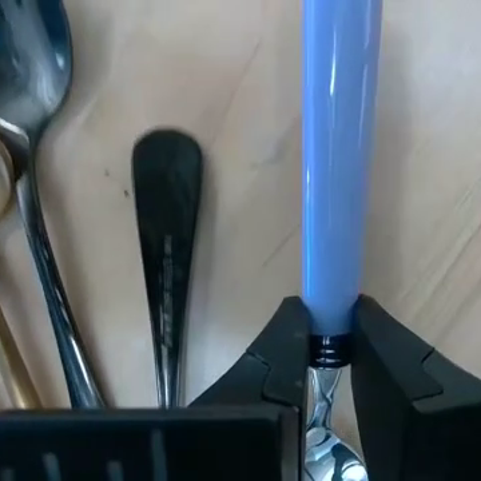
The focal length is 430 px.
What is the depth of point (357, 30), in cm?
8.1
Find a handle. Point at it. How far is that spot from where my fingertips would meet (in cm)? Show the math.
Where the fingertips would meet: pixel (326, 319), depth ≈ 11.0 cm
Handle: pixel (341, 20), depth ≈ 8.1 cm
Ahead = object depth − fingertip depth = 8.1 − 11.0 = -2.9 cm
Right of the fingertips ≈ 0.0 cm
Down from the fingertips ≈ -6.1 cm
Straight-line distance = √(ahead² + right² + down²) = √((-2.9)² + 0.0² + (-6.1)²) = 6.8 cm
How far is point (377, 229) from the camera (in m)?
0.11
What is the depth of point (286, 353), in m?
0.07
